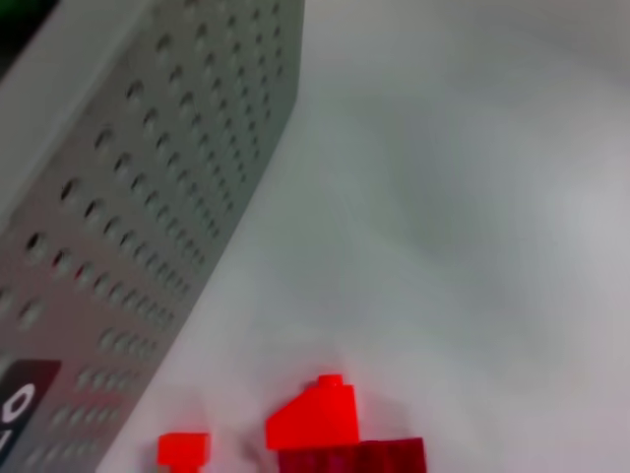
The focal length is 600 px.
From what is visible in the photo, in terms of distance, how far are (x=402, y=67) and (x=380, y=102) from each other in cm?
1.9

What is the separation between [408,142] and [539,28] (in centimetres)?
7.8

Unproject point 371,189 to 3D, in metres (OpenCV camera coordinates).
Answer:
(0.025, -0.020, 0.236)

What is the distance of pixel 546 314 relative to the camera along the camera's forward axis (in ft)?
0.735

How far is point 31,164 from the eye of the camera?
0.073 m

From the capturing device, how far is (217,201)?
0.591 feet

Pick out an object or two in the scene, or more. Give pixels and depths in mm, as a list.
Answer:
- bright red block (315, 418): 202 mm

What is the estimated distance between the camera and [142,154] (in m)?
0.118

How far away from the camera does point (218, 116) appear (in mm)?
152

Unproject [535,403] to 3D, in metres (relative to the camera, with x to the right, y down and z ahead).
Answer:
(0.081, 0.058, 0.216)

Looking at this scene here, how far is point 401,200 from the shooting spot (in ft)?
0.771

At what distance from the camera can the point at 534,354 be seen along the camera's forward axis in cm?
22.0

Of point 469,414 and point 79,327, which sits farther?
point 469,414

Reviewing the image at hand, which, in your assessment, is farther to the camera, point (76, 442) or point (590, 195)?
point (590, 195)

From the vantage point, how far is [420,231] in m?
0.232

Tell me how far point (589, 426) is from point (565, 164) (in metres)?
0.100

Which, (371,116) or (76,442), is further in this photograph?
(371,116)

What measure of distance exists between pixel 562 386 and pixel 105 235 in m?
0.173
